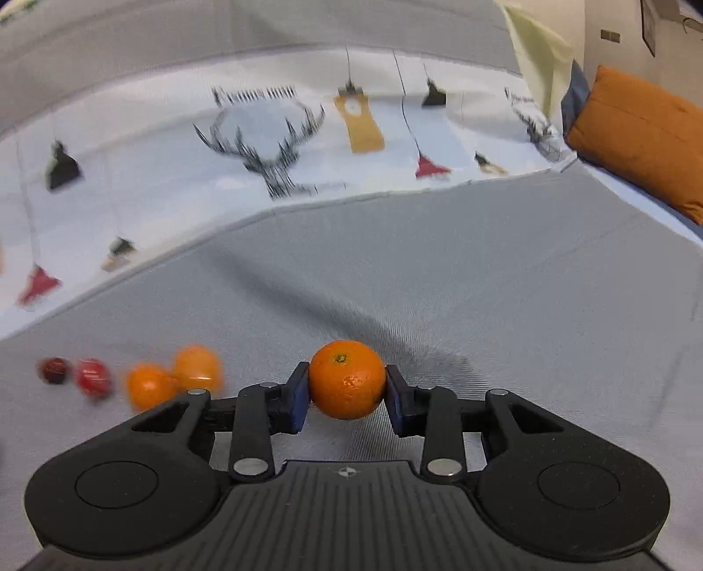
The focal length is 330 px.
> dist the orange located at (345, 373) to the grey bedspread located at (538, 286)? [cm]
23 centimeters.
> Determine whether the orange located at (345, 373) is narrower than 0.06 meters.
Yes.
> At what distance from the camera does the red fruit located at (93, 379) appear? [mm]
173 millimeters.
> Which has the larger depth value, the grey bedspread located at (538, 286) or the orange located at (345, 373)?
The grey bedspread.
